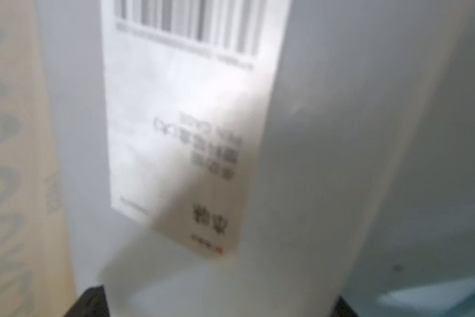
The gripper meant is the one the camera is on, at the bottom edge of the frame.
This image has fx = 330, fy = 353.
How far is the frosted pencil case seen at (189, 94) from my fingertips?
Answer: 6.4 centimetres
